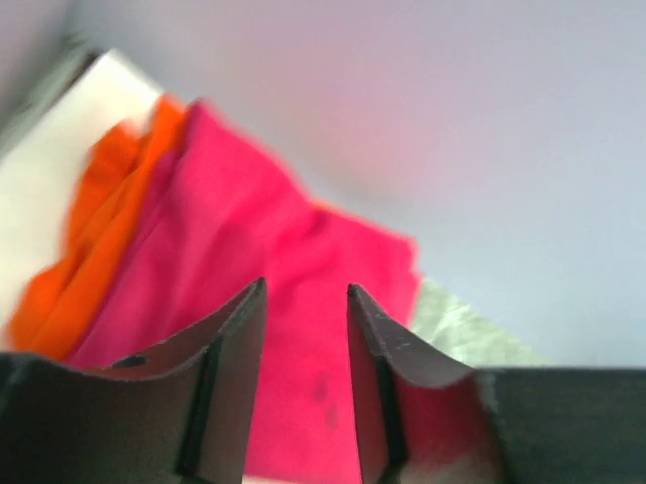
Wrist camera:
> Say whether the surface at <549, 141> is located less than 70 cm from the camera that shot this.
yes
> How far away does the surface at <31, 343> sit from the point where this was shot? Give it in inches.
The depth is 7 in.
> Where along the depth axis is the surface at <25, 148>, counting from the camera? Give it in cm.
About 22 cm.
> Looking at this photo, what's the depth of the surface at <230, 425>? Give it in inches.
Roughly 4 in.
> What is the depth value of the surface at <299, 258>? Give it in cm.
Approximately 28 cm.
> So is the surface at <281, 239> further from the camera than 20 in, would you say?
no
